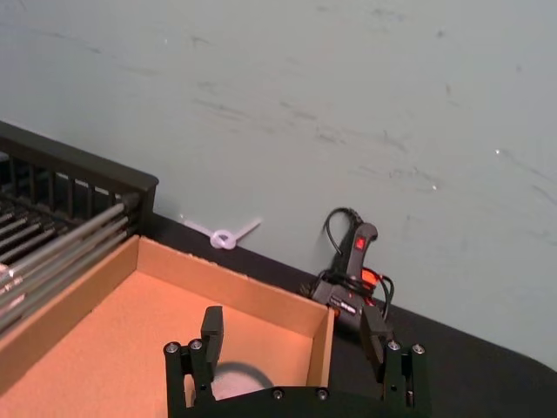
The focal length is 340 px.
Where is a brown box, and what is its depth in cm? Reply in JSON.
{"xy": [83, 357], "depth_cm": 24.9}
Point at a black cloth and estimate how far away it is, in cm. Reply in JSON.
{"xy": [479, 378], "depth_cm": 33.6}
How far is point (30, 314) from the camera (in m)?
0.227
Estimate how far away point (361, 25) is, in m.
0.305
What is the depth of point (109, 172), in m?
0.324
